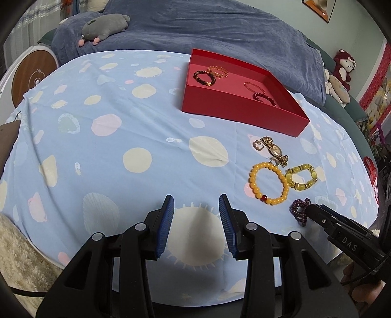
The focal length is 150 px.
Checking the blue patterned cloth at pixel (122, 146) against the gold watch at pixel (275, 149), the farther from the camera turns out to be the gold watch.
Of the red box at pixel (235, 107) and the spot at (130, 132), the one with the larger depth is the red box at pixel (235, 107).
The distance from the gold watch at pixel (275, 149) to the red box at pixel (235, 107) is 9.2 cm.
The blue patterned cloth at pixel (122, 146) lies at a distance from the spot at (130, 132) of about 2.5 cm.
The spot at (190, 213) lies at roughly 14.1 cm from the camera.
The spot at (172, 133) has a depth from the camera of 19.5 cm.
